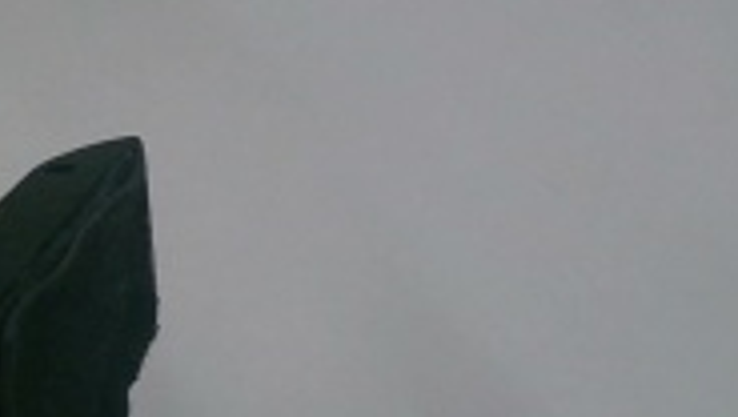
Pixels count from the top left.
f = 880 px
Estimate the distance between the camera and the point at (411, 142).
0.257 meters
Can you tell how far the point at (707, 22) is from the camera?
0.363 meters
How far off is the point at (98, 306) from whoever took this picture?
0.081 meters
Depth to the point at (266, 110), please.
0.249 meters
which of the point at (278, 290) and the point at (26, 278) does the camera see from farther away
the point at (278, 290)
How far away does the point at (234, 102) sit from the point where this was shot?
0.248 meters
